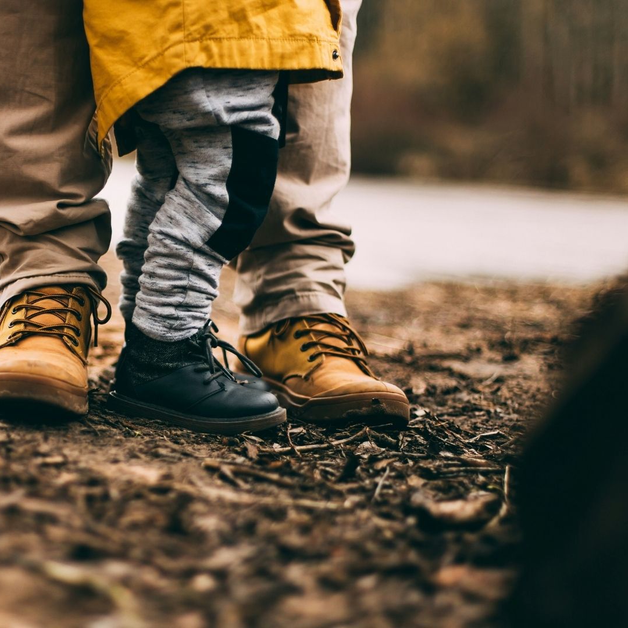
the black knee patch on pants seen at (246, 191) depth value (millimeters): 792
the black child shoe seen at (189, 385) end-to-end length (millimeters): 154
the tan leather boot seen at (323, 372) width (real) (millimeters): 103
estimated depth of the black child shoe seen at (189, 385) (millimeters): 817
